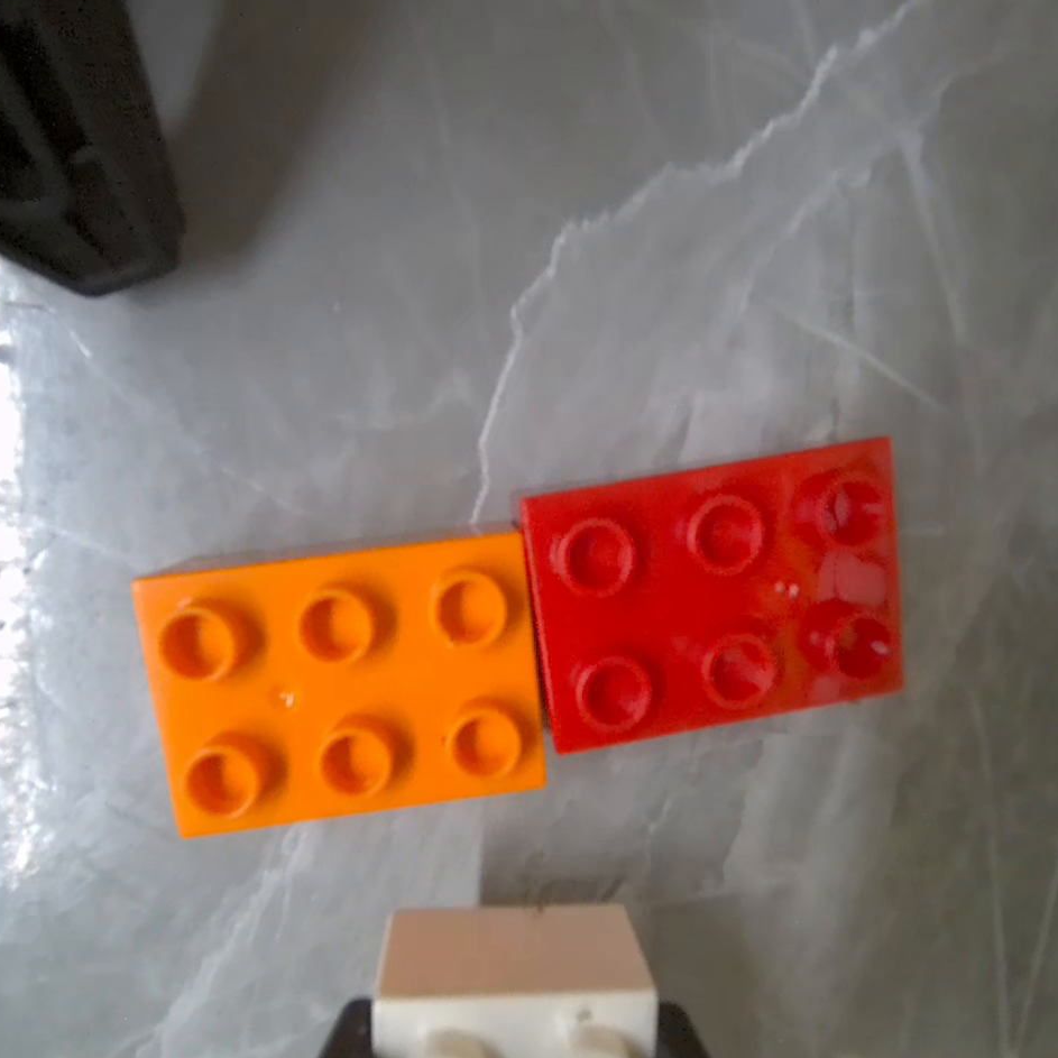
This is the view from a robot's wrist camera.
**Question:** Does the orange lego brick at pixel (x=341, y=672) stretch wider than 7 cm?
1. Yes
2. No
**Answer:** 2.

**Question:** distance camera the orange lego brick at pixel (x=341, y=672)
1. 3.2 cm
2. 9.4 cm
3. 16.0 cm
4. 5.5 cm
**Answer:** 2.

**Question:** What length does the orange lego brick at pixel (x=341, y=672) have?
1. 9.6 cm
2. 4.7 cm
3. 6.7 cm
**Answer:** 2.

